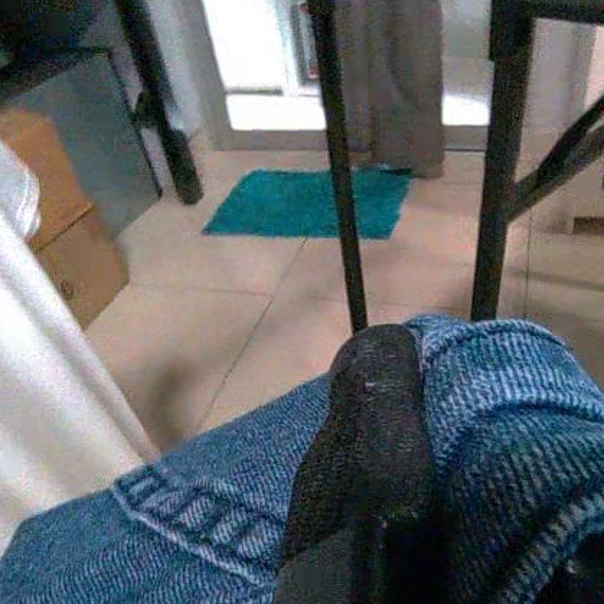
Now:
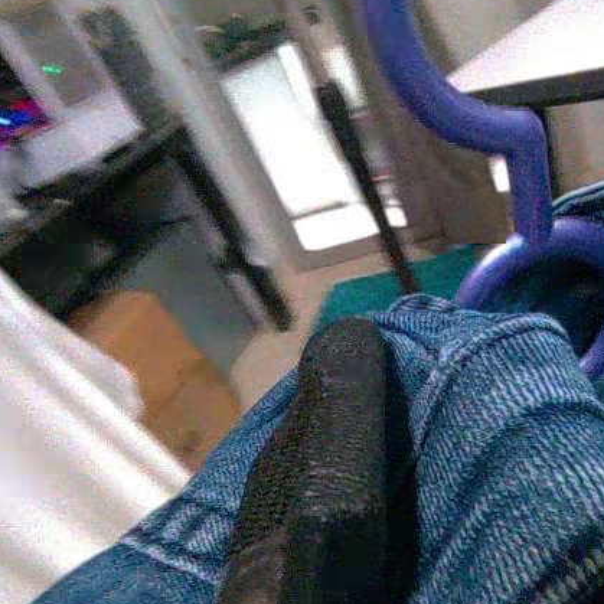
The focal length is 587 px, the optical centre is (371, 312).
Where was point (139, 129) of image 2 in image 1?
out of view
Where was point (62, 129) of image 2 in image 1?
out of view
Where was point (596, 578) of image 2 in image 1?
on the gripper
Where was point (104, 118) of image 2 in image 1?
out of view
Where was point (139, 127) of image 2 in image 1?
out of view
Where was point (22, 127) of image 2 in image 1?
out of view
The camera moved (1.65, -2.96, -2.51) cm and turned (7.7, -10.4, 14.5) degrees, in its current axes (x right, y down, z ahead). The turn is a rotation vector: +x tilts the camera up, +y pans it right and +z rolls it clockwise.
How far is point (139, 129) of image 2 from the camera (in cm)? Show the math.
Same point in image 1: out of view, so can't triangulate
Depth by eye ≈ 124.0 cm
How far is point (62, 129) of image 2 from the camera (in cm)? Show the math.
Same point in image 1: out of view, so can't triangulate
Depth by eye ≈ 107.4 cm
